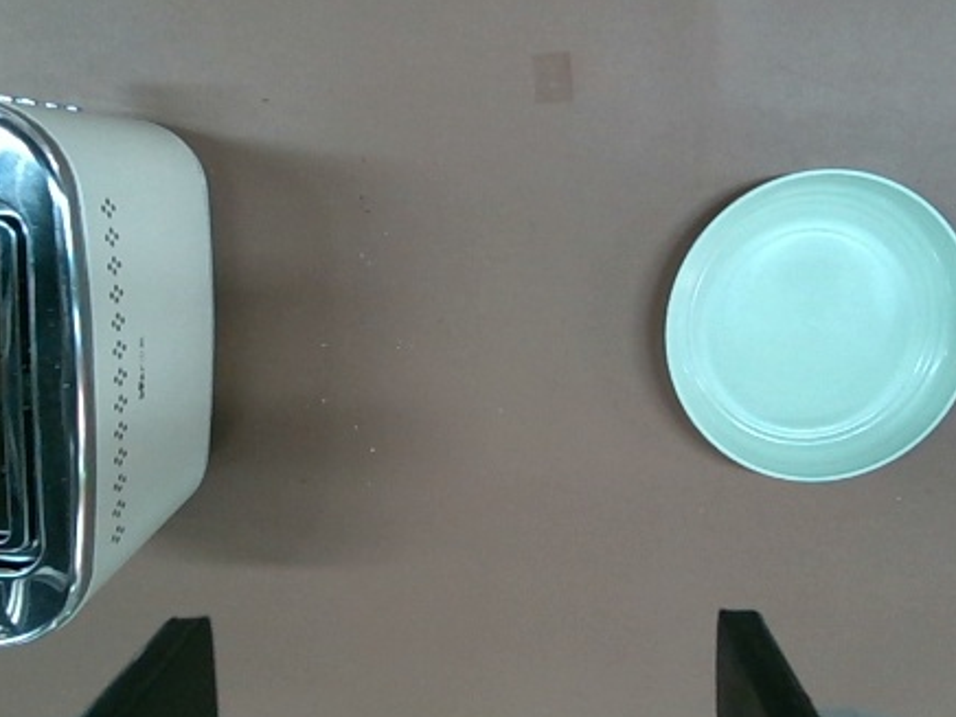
Starting from the centre of the picture, which direction leads toward the toaster, left or right?
=> left
Is the toaster closest to the left or right edge of the photo?
=> left
Should a centred tool travel towards or away from the left side of the frame to grab the pale green plate seen at [821, 329]?
=> away from
